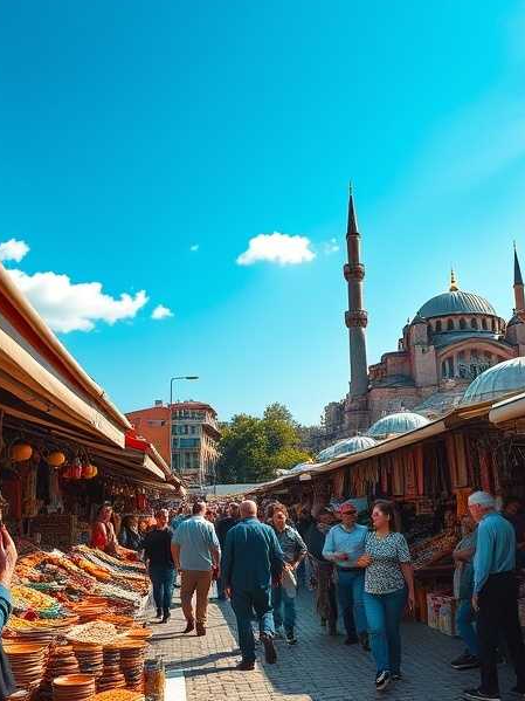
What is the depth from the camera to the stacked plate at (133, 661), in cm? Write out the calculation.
Edges: (134, 639), (128, 688)
Actual size across the line of sight ≈ 30.8 cm
Size in pixels = √((134 − 128)² + (688 − 639)²) = 49 px
Focal length ≈ 720 px
Depth = focal length × actual size / size in pixels = 720 × 30.8 / 49 = 452.6 cm
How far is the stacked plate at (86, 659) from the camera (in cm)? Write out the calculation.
Edges: (88, 642), (88, 674)
Actual size across the line of sight ≈ 18.7 cm
Size in pixels = 674 − 642 = 32 px
Depth = focal length × actual size / size in pixels = 720 × 18.7 / 32 = 420.8 cm
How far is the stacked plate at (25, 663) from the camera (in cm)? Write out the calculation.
Edges: (26, 642), (26, 689)
Actual size across the line of sight ≈ 25.3 cm
Size in pixels = 689 − 642 = 47 px
Depth = focal length × actual size / size in pixels = 720 × 25.3 / 47 = 387.6 cm
